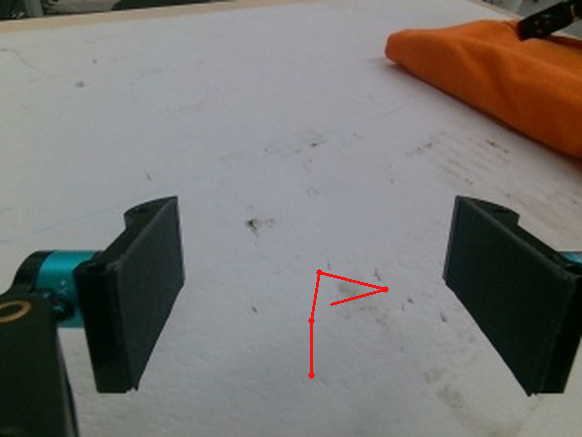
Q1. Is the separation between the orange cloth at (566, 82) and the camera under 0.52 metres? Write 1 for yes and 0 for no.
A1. 1

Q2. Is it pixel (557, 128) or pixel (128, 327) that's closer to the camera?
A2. Pixel (128, 327).

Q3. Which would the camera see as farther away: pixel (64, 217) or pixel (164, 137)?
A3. Pixel (164, 137).

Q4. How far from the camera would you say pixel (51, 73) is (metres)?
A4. 0.244 metres.

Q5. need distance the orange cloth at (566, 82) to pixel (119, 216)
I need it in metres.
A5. 0.277 metres.

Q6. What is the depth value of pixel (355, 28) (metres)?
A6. 0.387 metres.

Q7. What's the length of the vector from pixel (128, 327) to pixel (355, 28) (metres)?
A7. 0.388 metres.

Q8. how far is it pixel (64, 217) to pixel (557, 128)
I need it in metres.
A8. 0.289 metres.

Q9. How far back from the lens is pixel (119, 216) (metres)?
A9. 0.171 metres.

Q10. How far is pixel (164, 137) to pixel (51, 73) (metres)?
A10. 0.099 metres.

